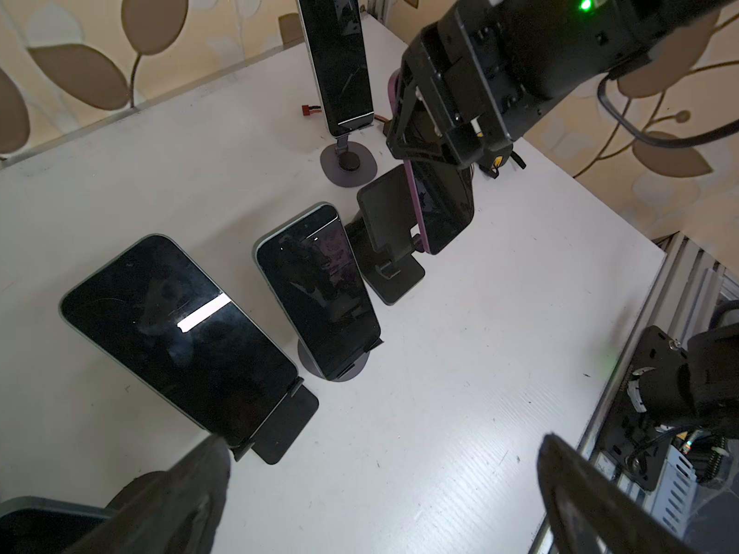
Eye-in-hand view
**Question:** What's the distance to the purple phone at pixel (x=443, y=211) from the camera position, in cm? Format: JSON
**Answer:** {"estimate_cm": 27.9}

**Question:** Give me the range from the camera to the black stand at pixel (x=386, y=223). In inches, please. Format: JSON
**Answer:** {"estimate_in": 12.8}

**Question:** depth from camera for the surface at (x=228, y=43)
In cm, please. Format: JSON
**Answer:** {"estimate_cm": 51.9}

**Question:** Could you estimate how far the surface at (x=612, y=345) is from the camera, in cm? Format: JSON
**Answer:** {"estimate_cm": 40.6}

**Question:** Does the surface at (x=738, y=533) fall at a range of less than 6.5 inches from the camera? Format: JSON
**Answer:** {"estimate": false}

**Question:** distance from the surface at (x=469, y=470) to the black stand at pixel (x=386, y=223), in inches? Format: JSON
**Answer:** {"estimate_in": 10.3}

